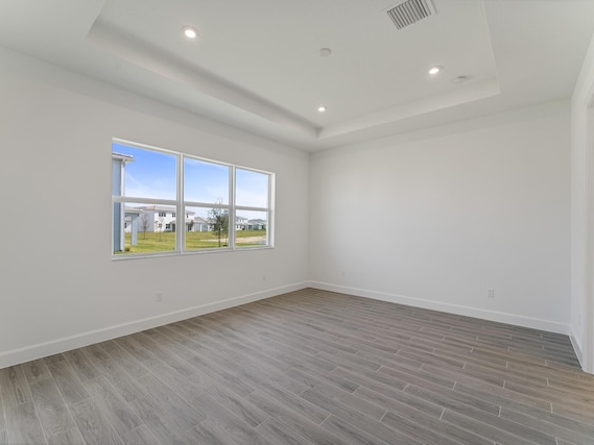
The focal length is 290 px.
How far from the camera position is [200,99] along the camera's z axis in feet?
11.9

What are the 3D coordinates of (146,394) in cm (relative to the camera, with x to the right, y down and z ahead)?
(-119, 136, 221)

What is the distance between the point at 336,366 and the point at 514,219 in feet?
10.6

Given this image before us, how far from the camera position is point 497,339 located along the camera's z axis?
349 centimetres

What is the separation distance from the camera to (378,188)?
529 centimetres

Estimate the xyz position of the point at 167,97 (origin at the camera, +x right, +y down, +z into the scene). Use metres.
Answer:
(-1.65, -1.59, 3.56)

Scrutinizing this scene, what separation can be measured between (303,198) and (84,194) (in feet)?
13.0

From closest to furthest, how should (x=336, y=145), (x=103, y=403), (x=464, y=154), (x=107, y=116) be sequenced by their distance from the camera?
1. (x=103, y=403)
2. (x=107, y=116)
3. (x=464, y=154)
4. (x=336, y=145)

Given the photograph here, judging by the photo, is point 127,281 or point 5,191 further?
point 127,281

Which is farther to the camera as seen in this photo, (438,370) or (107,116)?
(107,116)

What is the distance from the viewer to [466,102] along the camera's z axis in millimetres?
3776

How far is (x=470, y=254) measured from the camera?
4.35 m

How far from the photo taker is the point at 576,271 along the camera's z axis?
3.34 meters

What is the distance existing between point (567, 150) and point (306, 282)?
4.62 metres

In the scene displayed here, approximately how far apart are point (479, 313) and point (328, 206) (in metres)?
3.13

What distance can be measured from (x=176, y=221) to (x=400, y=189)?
3701 mm

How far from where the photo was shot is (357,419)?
2.00 meters

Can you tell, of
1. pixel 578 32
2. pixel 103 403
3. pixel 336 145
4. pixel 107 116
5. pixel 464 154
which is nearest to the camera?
pixel 103 403

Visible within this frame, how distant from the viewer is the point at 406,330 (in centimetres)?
371

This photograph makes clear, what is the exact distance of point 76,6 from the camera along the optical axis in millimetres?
2130

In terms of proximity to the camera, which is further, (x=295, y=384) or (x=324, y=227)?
(x=324, y=227)

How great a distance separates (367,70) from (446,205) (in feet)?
8.12

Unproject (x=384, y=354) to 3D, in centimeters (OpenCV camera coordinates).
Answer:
(91, 138, 301)
